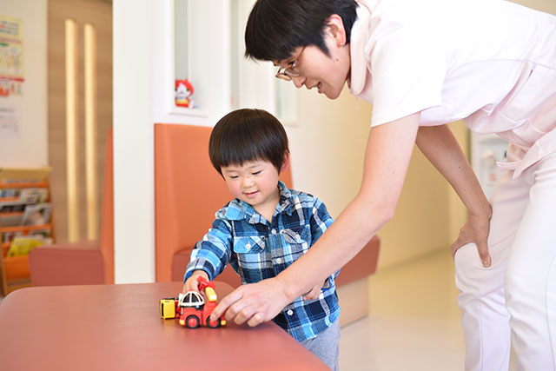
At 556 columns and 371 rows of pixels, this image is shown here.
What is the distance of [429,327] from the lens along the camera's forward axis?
287 centimetres

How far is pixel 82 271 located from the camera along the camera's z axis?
2.64 meters

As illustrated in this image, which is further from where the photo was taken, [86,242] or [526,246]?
[86,242]

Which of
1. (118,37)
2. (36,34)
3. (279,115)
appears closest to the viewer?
(118,37)

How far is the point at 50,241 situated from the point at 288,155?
3.67 m

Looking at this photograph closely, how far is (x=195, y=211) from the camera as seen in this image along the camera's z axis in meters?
2.49

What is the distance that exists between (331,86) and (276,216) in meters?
0.33

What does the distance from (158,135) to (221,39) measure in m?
0.76

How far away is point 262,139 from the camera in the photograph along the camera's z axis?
128 cm

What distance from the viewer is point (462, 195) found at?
1.47 m

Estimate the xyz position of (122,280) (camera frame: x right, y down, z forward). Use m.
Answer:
(-0.73, 0.45, 2.57)

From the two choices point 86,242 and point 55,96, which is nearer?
point 86,242

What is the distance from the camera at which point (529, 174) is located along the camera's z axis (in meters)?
1.24

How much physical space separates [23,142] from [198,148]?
8.69ft

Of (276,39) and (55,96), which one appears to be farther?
(55,96)

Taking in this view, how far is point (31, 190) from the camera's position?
4.35 metres

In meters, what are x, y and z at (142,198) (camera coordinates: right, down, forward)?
(-0.62, 0.06, 2.50)

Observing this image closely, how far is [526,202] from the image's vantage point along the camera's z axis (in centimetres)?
131

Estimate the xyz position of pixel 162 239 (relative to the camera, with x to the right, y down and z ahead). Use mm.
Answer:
(-517, 242, 2451)

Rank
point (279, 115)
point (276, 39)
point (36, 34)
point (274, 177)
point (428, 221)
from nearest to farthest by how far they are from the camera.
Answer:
point (276, 39) < point (274, 177) < point (279, 115) < point (36, 34) < point (428, 221)

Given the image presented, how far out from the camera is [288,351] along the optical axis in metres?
0.71

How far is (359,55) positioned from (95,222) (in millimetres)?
4849

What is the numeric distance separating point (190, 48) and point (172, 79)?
43 cm
